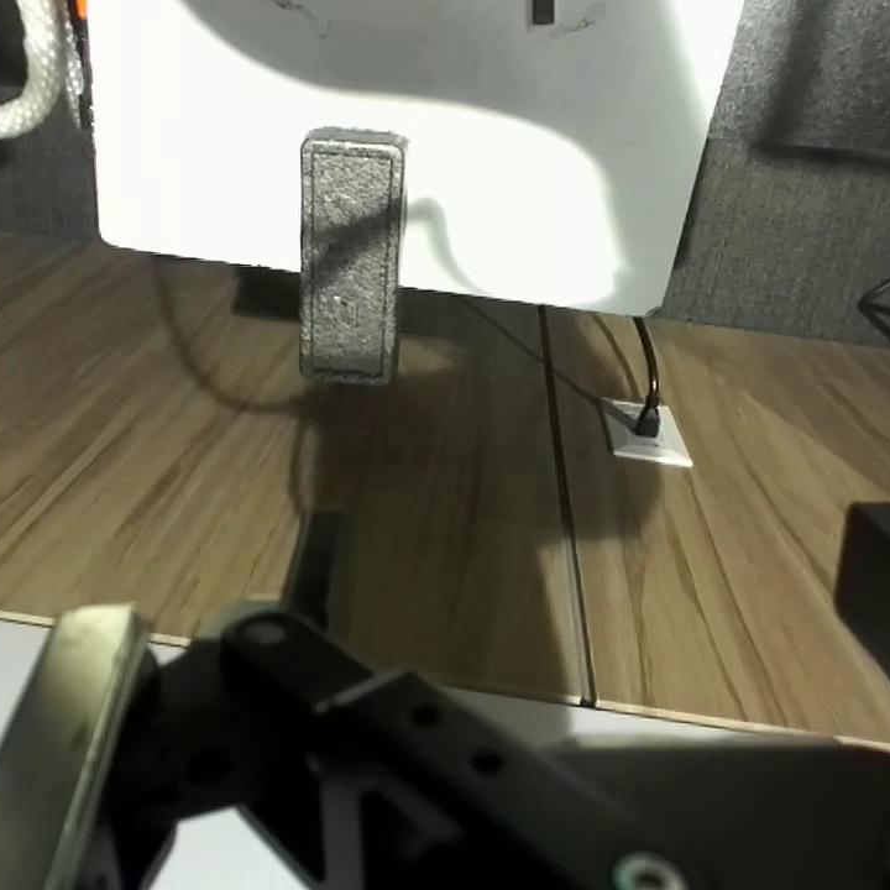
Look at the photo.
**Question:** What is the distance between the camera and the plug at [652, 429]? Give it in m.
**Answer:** 0.954 m

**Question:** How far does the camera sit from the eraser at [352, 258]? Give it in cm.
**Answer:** 43.2 cm

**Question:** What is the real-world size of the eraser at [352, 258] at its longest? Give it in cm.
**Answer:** 12.4 cm

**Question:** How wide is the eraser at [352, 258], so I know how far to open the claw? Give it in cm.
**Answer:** 4.7 cm

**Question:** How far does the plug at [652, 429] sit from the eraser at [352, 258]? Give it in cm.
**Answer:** 59.0 cm

